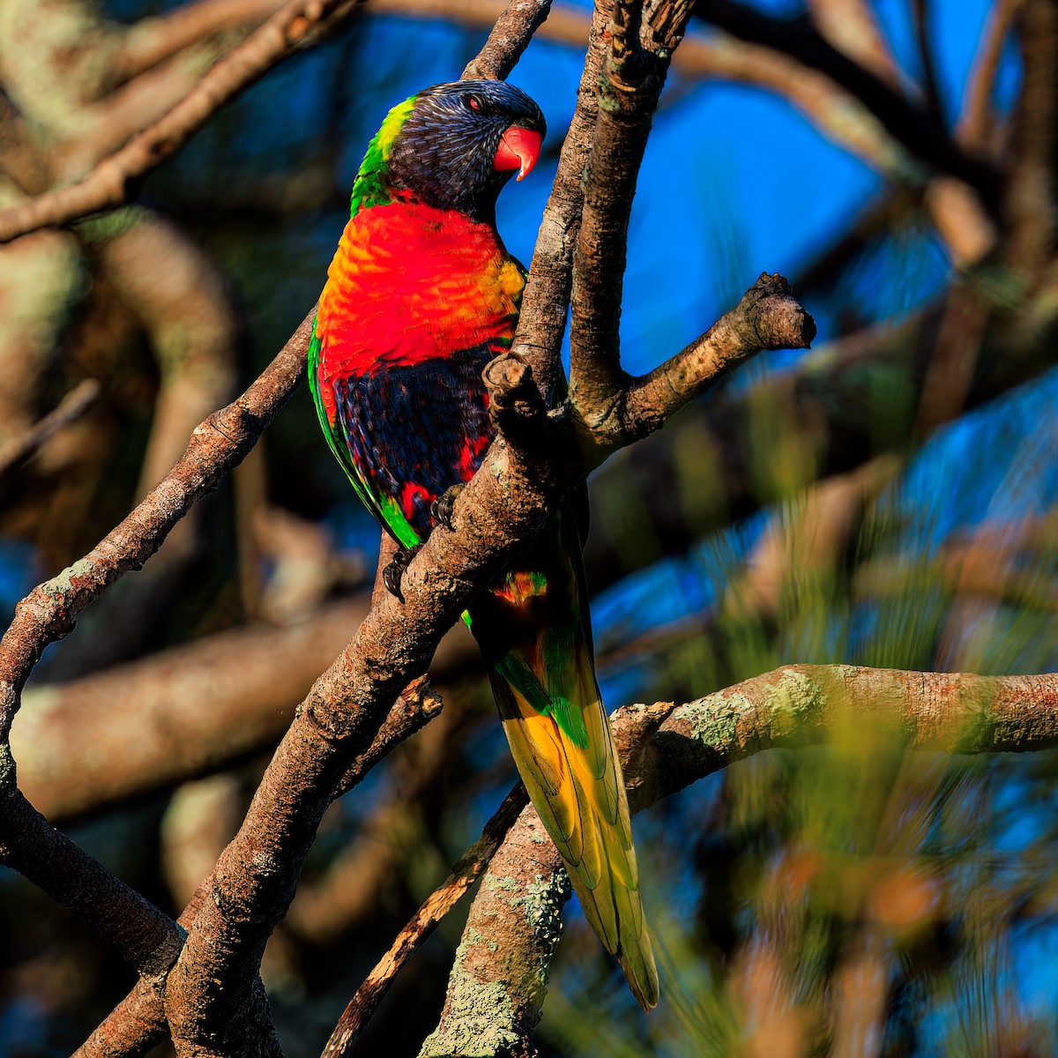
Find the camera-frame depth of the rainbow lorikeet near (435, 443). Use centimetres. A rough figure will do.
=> 48 cm
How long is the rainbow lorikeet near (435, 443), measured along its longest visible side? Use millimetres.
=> 265 mm
